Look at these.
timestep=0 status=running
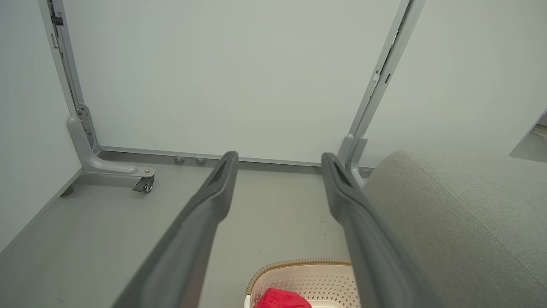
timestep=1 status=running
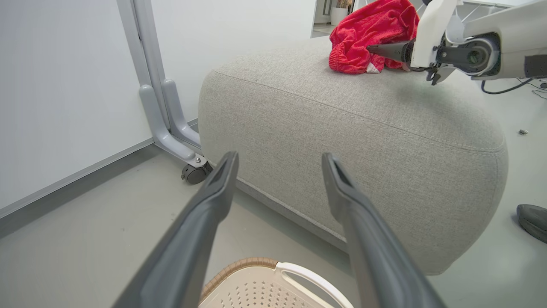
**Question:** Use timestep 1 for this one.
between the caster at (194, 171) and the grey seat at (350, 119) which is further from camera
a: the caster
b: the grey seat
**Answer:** a

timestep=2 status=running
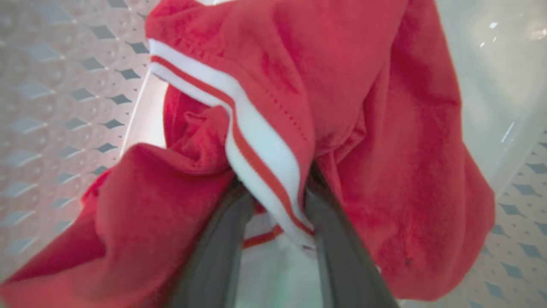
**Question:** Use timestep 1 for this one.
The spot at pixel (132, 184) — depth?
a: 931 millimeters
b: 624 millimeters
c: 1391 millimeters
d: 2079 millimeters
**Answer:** b

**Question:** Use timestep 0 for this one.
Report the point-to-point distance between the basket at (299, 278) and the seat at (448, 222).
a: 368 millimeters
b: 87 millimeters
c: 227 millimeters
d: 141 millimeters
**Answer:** a

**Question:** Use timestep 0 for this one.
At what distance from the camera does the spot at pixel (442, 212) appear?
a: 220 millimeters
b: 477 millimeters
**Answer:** b

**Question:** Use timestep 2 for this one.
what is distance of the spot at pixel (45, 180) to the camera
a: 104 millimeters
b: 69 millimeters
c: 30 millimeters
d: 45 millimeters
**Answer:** a

